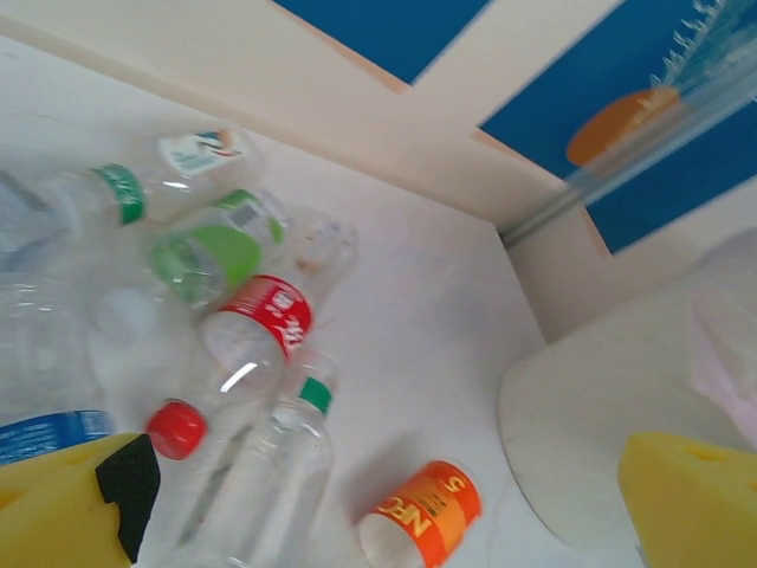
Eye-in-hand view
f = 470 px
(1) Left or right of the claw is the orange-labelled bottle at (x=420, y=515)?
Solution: right
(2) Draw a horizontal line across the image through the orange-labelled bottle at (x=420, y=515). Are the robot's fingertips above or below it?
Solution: above
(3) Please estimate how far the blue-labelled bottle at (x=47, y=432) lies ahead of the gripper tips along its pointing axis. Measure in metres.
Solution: 0.077
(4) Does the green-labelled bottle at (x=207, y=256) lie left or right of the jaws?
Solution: left
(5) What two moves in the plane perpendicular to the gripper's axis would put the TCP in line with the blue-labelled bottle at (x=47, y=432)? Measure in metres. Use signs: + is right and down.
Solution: (-0.142, 0.069)
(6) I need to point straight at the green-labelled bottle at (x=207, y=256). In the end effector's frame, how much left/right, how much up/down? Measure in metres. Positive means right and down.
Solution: (-0.114, 0.043)
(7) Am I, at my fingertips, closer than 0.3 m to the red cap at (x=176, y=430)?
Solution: yes
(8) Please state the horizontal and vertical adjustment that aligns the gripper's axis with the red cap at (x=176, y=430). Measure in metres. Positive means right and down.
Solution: (-0.110, 0.105)
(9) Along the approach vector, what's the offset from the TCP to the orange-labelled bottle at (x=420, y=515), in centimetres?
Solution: 14.4
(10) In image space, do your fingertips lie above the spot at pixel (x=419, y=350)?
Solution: no
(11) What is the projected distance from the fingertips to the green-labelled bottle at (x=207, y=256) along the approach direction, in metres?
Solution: 0.209
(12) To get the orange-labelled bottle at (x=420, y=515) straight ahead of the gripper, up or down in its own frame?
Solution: down
